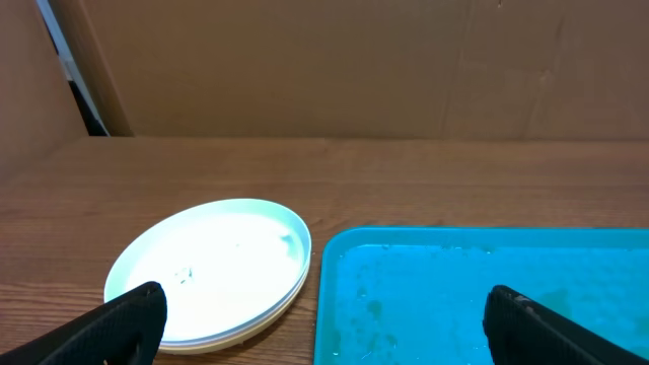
What's the range from the camera to pixel (524,266)? Answer in centimeters.
Answer:
Around 32.0 cm.
Who is nearer to the camera, pixel (46,295) or pixel (457,107)?
Answer:
Pixel (46,295).
How far does pixel (46,14) lie from the point of view of this shot? Answer in centimeters.
Answer:
Around 57.5 cm.
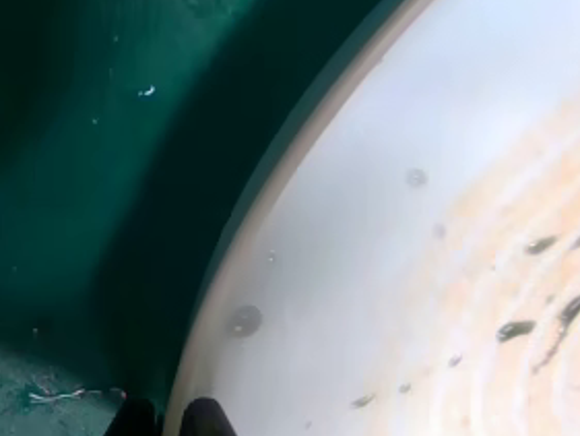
What's the range from the camera to pixel (246,19)? Answer in centimeters.
Answer:
Around 7.7 cm.
Who is nearer to the camera, the plate located at (537,234) or pixel (106,77)?
Answer:
Pixel (106,77).
How far does pixel (446,137) lie from the point of view of this shot? Answer in centimeters.
Answer:
Around 9.0 cm.
